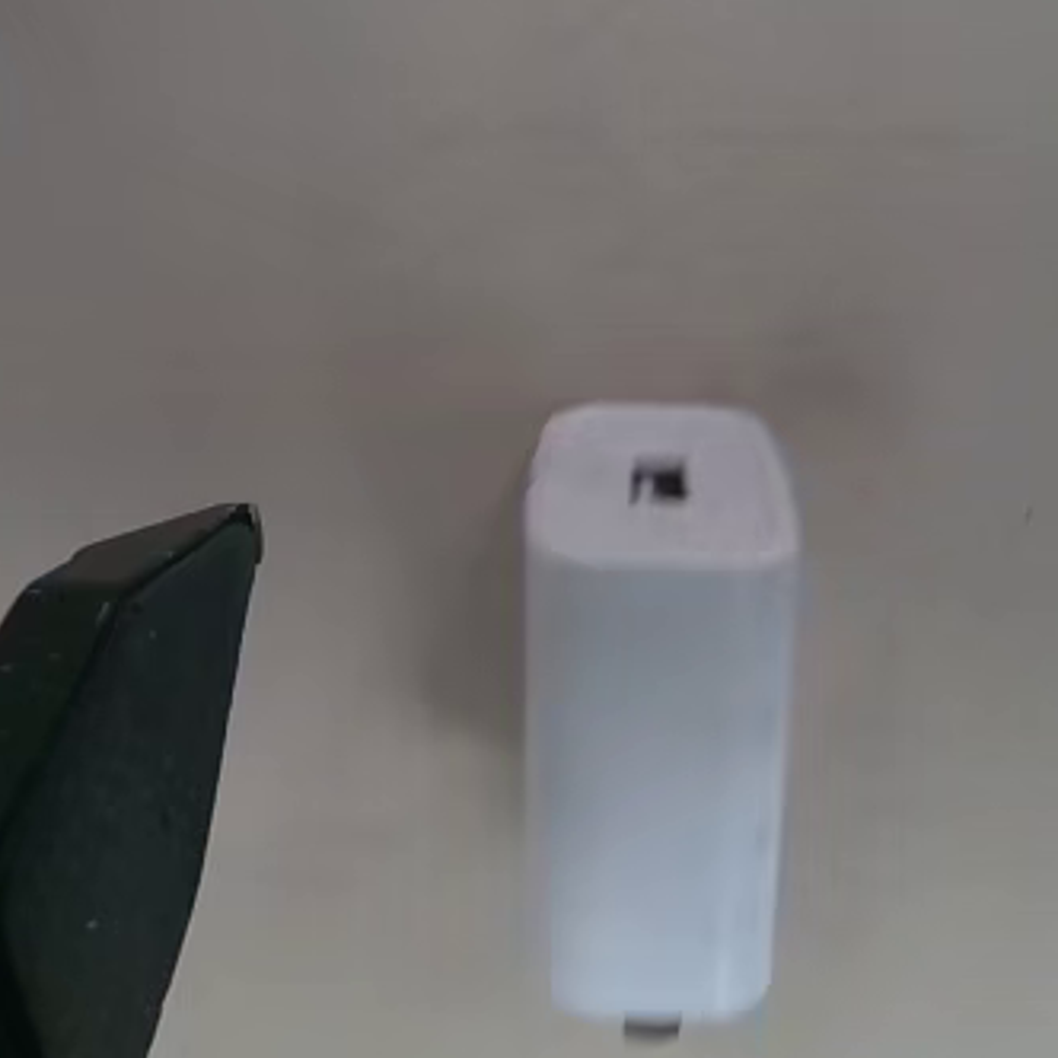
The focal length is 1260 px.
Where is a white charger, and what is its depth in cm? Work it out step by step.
Location: (654, 756)
Edge pixels: (661, 406), (661, 1027)
Size in the image = 1027 - 406 = 621 px
True size ≈ 5.8 cm
Depth = focal length × true size / size in the image = 1260 × 5.8 / 621 = 11.8 cm
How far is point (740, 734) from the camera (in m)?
0.107
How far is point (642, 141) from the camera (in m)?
0.120
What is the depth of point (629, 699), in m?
0.106
